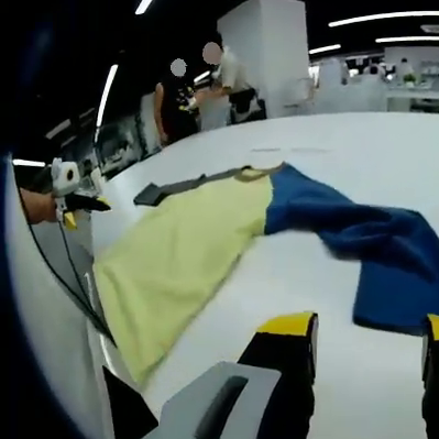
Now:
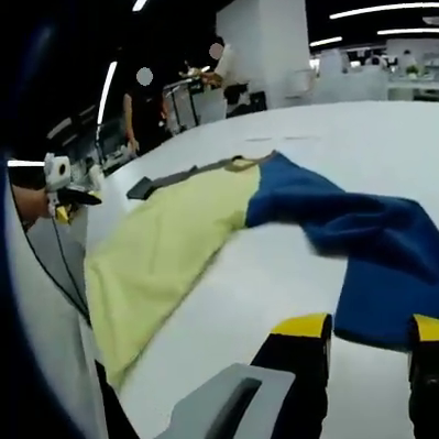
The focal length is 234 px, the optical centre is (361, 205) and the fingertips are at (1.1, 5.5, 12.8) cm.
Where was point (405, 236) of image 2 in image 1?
[410, 242]
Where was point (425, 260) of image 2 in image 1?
[426, 261]
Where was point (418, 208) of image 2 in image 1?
[420, 218]
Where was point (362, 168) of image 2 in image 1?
[364, 179]
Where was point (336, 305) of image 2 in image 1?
[353, 300]
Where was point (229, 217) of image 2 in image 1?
[249, 225]
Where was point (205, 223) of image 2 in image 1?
[226, 231]
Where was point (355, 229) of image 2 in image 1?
[366, 236]
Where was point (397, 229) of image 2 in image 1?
[403, 236]
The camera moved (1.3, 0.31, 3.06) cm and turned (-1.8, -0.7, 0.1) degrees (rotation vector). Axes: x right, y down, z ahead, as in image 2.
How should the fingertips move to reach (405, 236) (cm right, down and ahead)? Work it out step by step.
Match in image 1: (410, 242)
Lens distortion: small
Without the rotation = (410, 242) rotated by (1.8, 0.7, -0.1) degrees = (413, 234)
Shift in x = 413 - 405 = 8 px, too small to triangulate
Depth ≈ 18.0 cm
Right of the camera = (x - centre x) · depth / focal length = (405 - 361) · 18.0 / 234 = 3.4 cm
Down from the camera = (y - centre y) · depth / focal length = (236 - 205) · 18.0 / 234 = 2.4 cm
Offset = (right, down, depth) - fingertips = (3.4, 2.4, 18.0) - (1.1, 5.5, 12.8) = (2.3, -3.1, 5.2) cm
Would closing now pinch that exact spot? no
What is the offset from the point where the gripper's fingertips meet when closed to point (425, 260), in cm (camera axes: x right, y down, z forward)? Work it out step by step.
Match in image 1: (426, 261)
Lens distortion: small
Without the rotation = (426, 261) rotated by (1.8, 0.7, -0.1) degrees = (429, 253)
Shift in y = 253 - 260 = -7 px, too small to triangulate
Depth ≈ 16.1 cm
Right of the camera ≈ 4.6 cm
Down from the camera ≈ 4.0 cm
Offset = (right, down, depth) - fingertips = (4.6, 4.0, 16.1) - (1.1, 5.5, 12.8) = (3.5, -1.5, 3.3) cm
Would closing now pinch that exact spot? no
